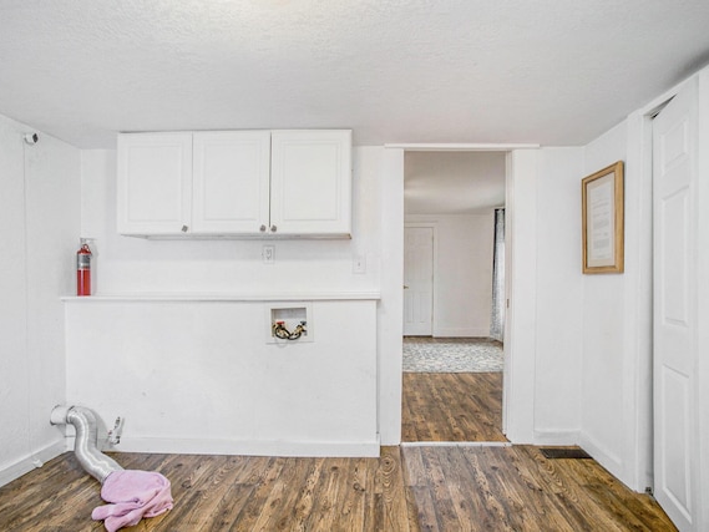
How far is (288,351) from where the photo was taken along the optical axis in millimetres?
2567

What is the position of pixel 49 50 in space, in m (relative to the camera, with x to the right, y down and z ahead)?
(-1.23, -0.87, 1.56)

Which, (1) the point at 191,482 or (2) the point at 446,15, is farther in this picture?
(1) the point at 191,482

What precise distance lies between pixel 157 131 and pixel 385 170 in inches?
58.9

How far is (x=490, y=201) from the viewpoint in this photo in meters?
5.76

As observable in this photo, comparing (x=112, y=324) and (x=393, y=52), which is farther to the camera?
(x=112, y=324)

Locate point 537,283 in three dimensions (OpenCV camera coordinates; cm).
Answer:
(127, 12, 274)

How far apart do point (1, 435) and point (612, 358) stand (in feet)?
11.7

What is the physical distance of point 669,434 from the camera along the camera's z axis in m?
1.91

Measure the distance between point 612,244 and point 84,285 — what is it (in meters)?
3.40

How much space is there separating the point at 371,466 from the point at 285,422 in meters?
0.61

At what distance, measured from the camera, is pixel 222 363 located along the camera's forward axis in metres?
2.57

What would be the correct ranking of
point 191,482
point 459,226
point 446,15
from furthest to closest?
point 459,226
point 191,482
point 446,15

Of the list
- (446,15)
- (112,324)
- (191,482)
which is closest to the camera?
(446,15)

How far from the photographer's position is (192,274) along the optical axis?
2.77 metres

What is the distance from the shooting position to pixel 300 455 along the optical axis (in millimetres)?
2533

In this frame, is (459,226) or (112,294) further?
(459,226)

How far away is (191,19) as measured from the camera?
1371 mm

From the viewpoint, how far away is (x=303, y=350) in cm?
257

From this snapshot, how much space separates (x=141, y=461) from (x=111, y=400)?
17.9 inches

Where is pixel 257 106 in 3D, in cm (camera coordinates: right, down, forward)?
(-53, -86, 210)

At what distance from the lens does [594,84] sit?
1.86 meters

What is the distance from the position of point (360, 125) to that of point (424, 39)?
35.4 inches
